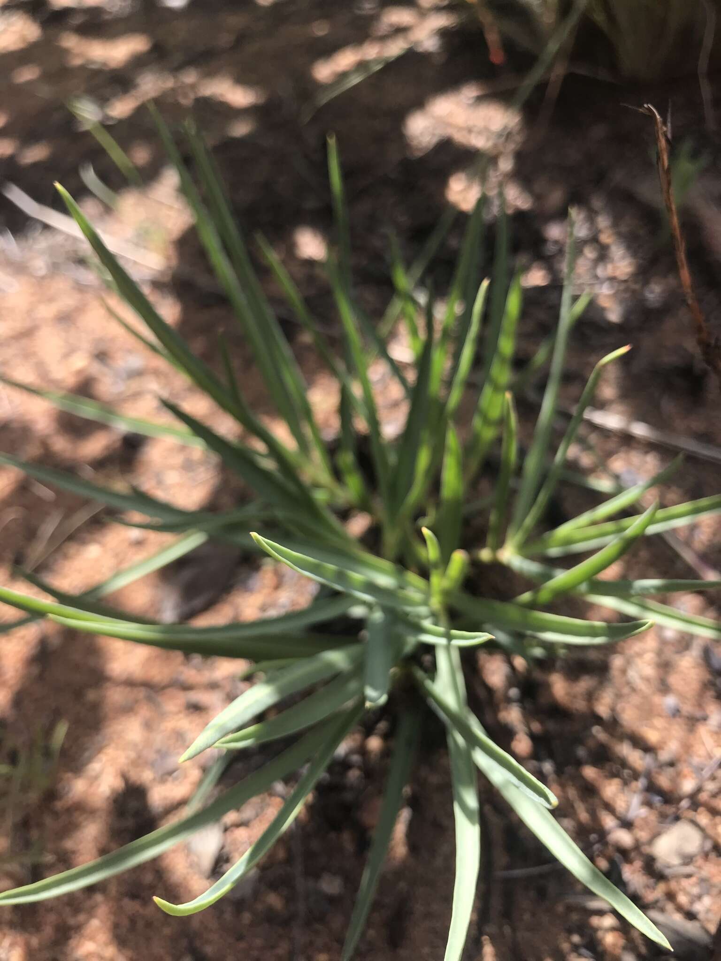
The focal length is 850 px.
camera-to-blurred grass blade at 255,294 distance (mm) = 304
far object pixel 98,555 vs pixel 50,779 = pixel 98,555
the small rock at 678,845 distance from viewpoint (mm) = 280
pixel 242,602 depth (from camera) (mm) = 353
